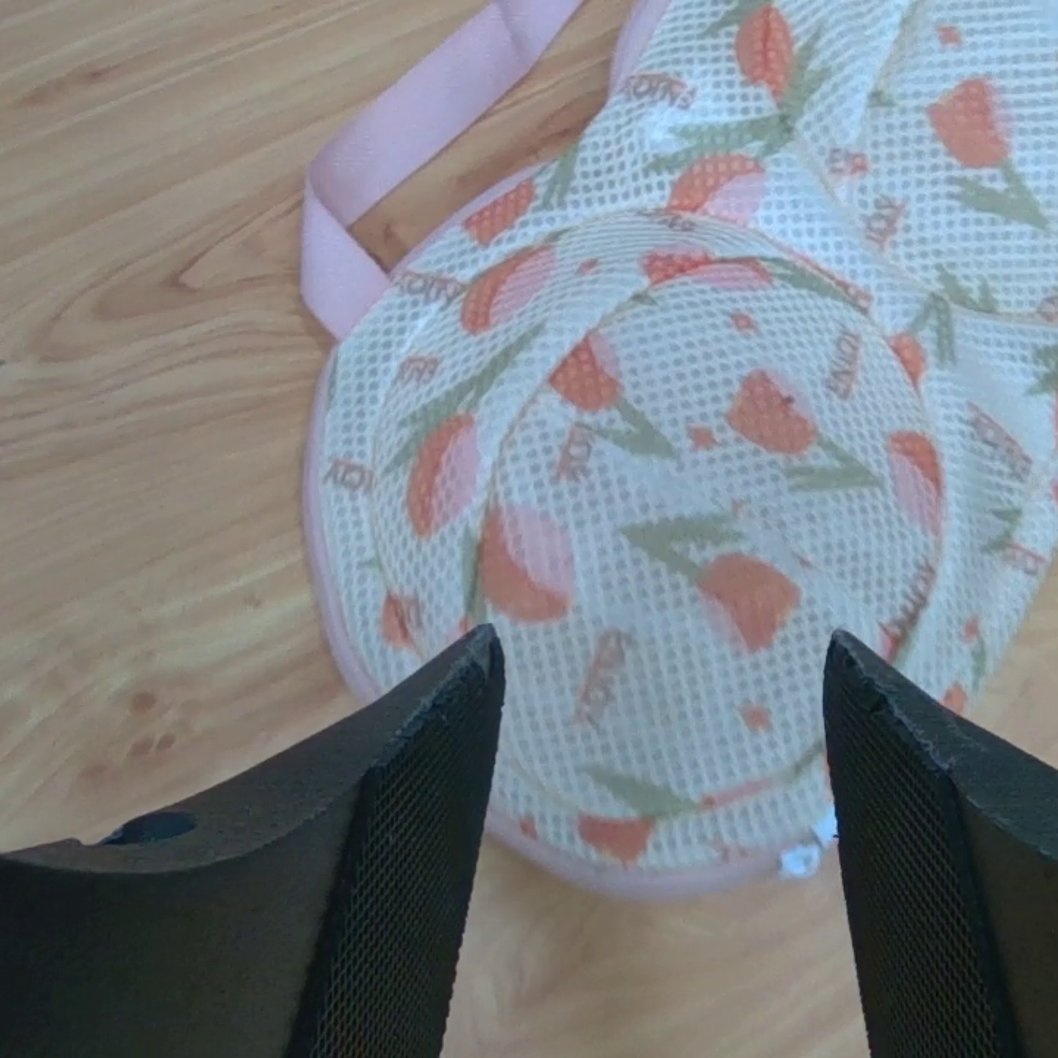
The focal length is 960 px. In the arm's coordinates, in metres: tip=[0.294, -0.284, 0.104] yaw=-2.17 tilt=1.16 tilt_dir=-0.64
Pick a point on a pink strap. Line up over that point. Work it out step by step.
Pink strap: pixel (465, 75)
Going straight down, the gripper lands at: (635, 700)
Offset right in the image ≈ -0.051 m
Offset up in the image ≈ 0.179 m
Image right, in the arm's axes = (cos(yaw), sin(yaw)) = (cos(-2.17), sin(-2.17)) = (-0.564, -0.826)
Image up, in the arm's axes = (-sin(yaw), cos(yaw)) = (0.826, -0.564)
Move = offset right · image right + offset up · image up = -0.051 · (-0.564, -0.826) + 0.179 · (0.826, -0.564) = (0.177, -0.059) m
Goal = tip + move = (0.294, -0.284) + (0.177, -0.059) = (0.471, -0.343) m
Distance to move = √(0.177² + (-0.059)²) = 0.187 m
Lined up before moving (within 0.02 m)? 0.187 ≥ 0.02, so no
